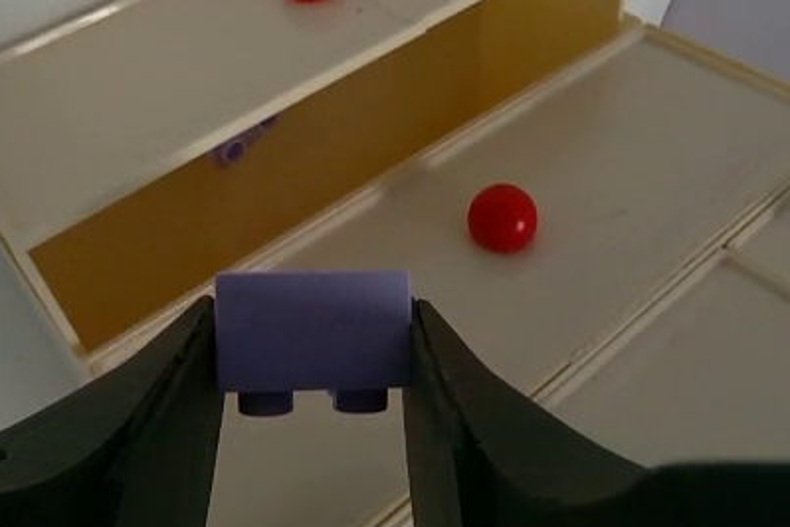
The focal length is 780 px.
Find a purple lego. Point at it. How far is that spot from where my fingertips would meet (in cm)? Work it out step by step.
Where the fingertips would meet: at (314, 304), depth ≈ 14.9 cm
Purple lego: at (292, 329), depth ≈ 12.5 cm
Ahead = object depth - fingertip depth = 12.5 - 14.9 = -2.4 cm
Right of the fingertips ≈ -0.3 cm
Down from the fingertips ≈ 0.1 cm
Distance = sqrt(ahead^2 + right^2 + down^2) = sqrt((-2.4)^2 + (-0.3)^2 + 0.1^2) = 2.4 cm
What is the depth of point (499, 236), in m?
0.209
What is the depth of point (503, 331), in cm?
19.3
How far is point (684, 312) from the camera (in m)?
0.195
